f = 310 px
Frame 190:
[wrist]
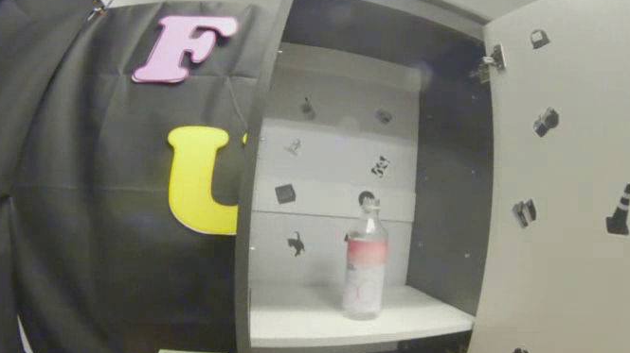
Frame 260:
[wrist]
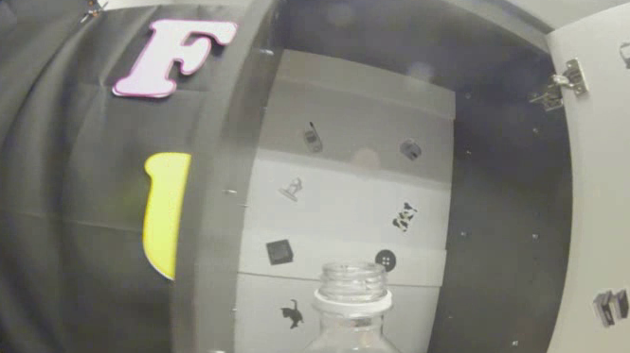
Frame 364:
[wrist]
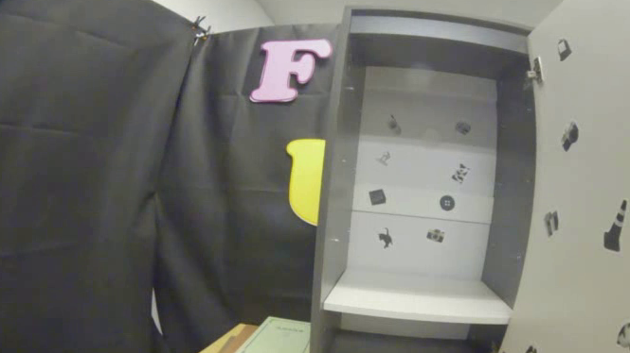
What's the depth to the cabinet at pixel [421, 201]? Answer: Around 72.4 centimeters.
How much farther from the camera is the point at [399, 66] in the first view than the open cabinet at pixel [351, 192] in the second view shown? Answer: 22.6 centimeters.
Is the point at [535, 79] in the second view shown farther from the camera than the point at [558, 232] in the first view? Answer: Yes.
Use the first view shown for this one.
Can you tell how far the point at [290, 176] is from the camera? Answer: Around 63.3 centimeters.
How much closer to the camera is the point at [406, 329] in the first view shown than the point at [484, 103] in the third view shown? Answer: 34.0 centimeters.
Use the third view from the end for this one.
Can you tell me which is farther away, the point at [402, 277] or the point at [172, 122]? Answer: The point at [172, 122].
